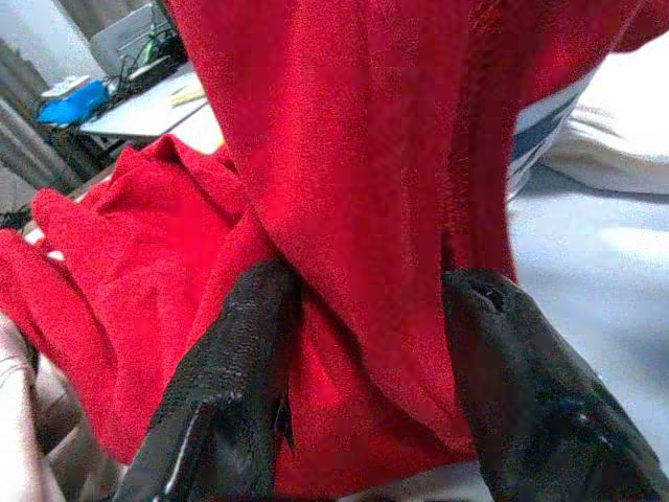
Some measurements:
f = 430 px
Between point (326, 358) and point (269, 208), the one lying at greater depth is point (326, 358).
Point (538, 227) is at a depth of 7.8 in.
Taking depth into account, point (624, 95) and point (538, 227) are 4.3 in apart.
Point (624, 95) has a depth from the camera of 9.3 in.
